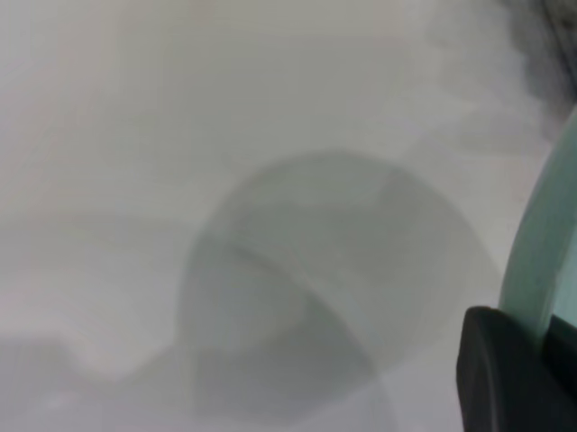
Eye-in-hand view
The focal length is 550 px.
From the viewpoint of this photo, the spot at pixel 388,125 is 31.2 cm away.
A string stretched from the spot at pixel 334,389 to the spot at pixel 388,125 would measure 14.8 cm.
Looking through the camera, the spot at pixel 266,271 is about 24.6 cm away.
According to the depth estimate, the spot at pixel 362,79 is 30.9 cm from the camera.
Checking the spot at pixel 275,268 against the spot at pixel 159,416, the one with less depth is the spot at pixel 159,416.
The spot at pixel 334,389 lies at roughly 25.4 cm from the camera.
